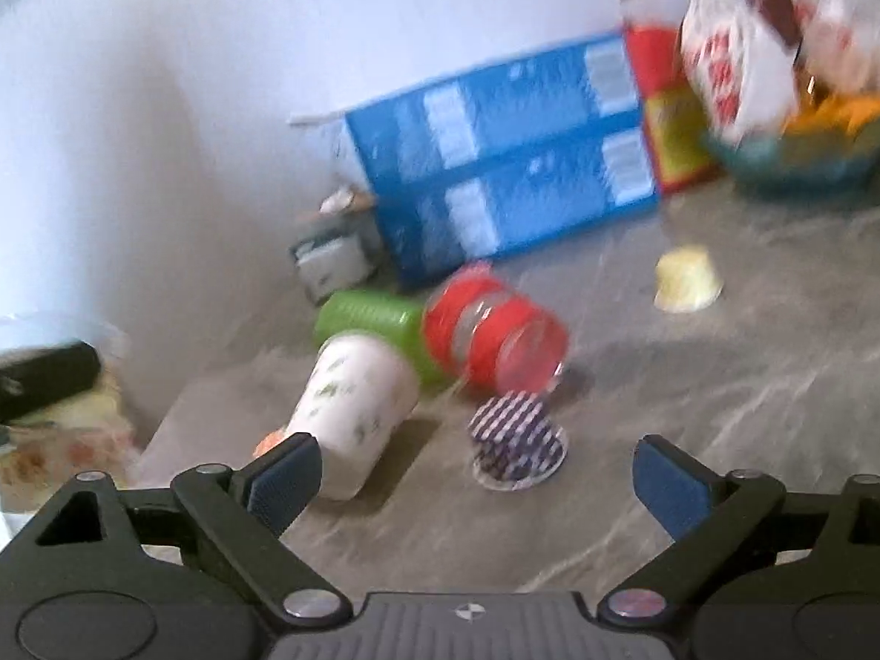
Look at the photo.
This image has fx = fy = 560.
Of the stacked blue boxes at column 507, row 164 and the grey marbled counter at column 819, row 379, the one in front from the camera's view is the grey marbled counter.
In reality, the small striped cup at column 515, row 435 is 46 mm wide.
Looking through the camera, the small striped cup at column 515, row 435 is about 253 mm away.
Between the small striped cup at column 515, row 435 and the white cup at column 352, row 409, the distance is 91 mm.
